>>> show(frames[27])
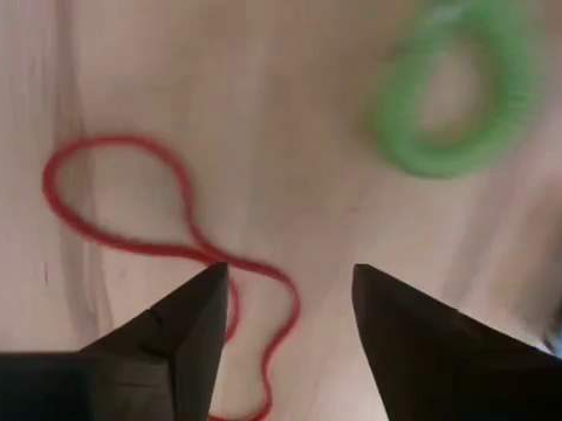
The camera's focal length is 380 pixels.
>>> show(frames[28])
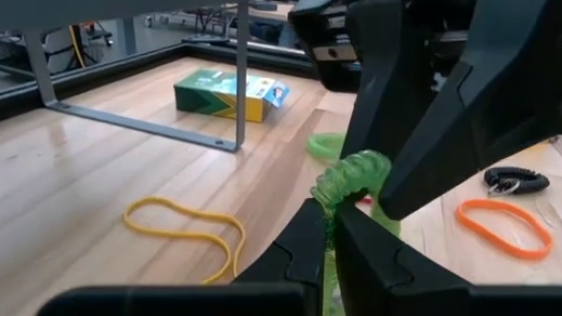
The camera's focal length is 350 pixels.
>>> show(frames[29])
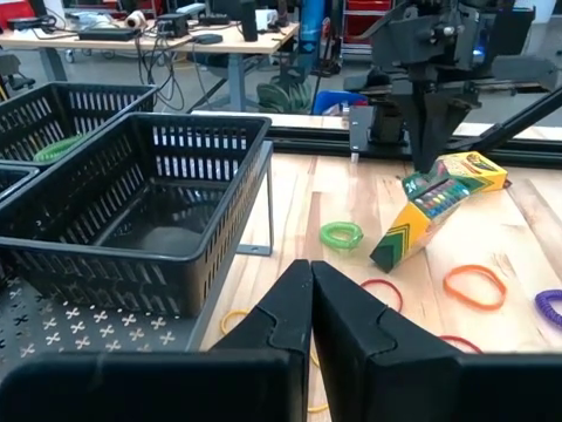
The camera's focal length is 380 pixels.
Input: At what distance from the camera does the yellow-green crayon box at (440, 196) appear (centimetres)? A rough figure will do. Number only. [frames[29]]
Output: 37
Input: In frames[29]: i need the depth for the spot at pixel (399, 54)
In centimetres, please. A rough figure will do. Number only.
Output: 31
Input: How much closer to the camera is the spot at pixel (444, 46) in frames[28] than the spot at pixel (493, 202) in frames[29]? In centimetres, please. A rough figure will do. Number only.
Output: 38
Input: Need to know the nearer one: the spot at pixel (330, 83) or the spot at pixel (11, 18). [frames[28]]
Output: spot at pixel (11, 18)
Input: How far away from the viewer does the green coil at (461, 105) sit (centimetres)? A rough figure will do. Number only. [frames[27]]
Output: 11
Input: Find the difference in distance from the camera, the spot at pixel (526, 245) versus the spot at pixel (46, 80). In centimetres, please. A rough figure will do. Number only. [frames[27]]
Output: 6
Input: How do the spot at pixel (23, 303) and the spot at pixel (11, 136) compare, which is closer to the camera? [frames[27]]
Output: spot at pixel (11, 136)
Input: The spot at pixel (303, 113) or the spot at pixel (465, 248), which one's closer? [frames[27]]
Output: spot at pixel (303, 113)
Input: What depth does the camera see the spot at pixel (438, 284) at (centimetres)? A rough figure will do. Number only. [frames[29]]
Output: 40
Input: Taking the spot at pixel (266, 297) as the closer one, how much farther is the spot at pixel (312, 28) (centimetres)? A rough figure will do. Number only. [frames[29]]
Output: 306
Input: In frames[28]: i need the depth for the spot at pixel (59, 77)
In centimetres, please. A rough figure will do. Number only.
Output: 39
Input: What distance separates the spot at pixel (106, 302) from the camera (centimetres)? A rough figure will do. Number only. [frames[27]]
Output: 12
